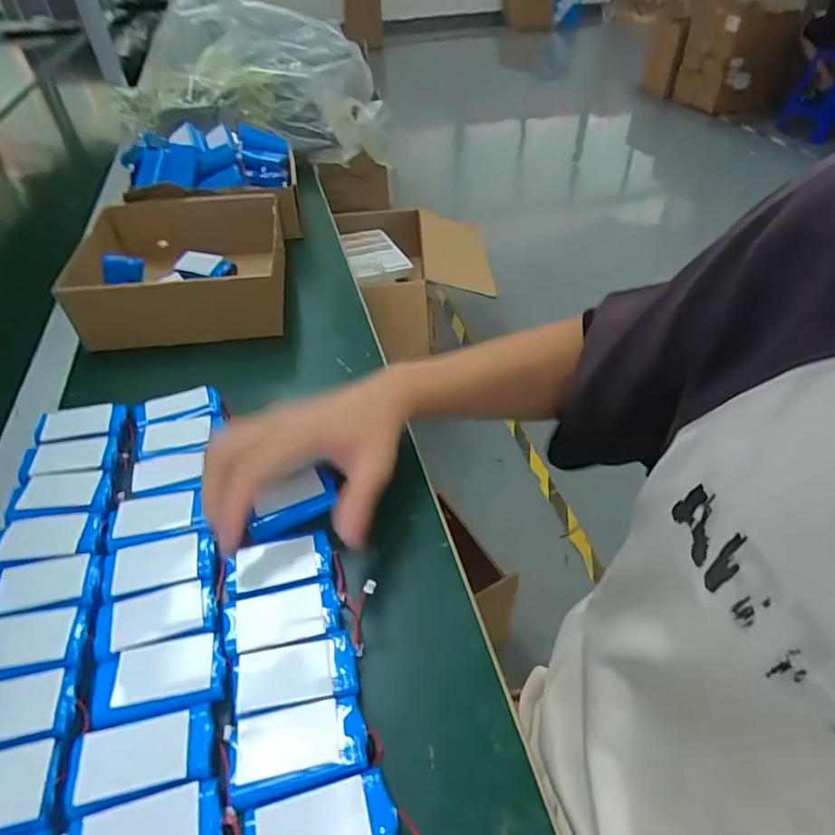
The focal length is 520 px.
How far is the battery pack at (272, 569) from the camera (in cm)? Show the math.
Edges: (225, 578), (332, 553)
Real size ≈ 7.2 cm
Size in the image = √((332 − 225)² + (578 − 553)²) = 110 px
Depth = focal length × real size ÷ size in the image = 520 × 7.2 ÷ 110 = 34.0 cm
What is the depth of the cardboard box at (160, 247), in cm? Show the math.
Edges: (52, 288), (286, 271)
Real size ≈ 26.6 cm
Size in the image = √((286 − 52)² + (288 − 271)²) = 235 px
Depth = focal length × real size ÷ size in the image = 520 × 26.6 ÷ 235 = 58.9 cm
